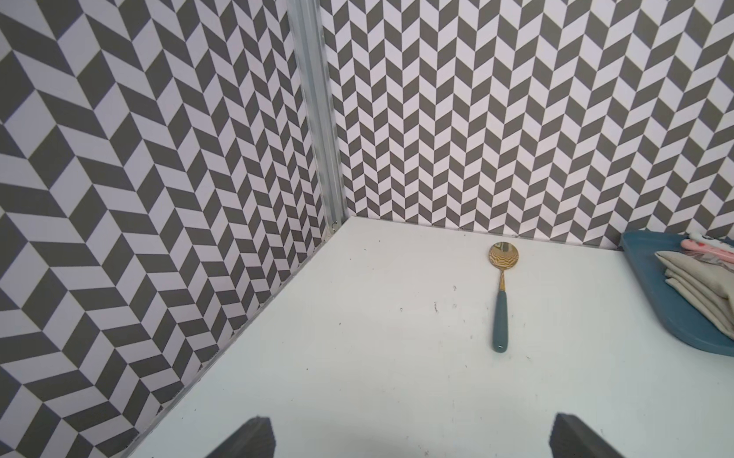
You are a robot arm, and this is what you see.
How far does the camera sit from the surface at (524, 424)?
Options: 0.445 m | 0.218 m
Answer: 0.218 m
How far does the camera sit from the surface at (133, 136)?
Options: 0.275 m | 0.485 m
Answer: 0.275 m
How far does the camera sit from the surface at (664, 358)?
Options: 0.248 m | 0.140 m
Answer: 0.248 m
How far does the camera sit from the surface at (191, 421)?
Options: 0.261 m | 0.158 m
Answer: 0.261 m
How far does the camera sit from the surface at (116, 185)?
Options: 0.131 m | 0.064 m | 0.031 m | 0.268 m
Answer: 0.268 m
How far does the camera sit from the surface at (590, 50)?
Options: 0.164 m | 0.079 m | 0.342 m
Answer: 0.342 m
